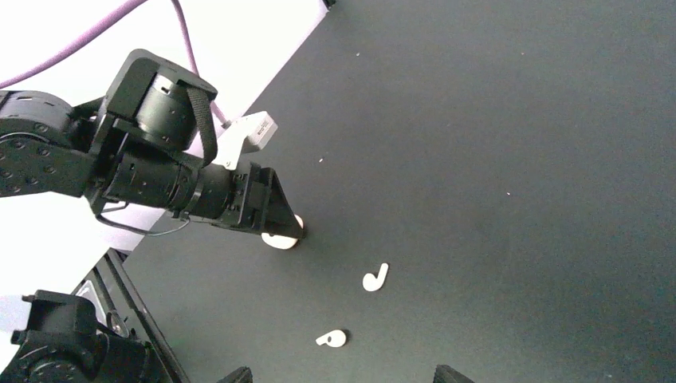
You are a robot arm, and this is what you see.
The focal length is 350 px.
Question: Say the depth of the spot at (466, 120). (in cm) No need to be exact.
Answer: It's about 39 centimetres away.

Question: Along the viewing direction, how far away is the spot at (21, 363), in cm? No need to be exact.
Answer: Roughly 31 centimetres from the viewpoint.

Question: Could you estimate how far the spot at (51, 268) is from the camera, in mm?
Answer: Depth: 604 millimetres.

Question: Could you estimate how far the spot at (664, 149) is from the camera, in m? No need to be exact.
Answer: 0.28 metres or so.

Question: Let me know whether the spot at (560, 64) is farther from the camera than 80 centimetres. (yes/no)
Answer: No.

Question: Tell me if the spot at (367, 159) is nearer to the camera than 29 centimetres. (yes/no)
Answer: No.

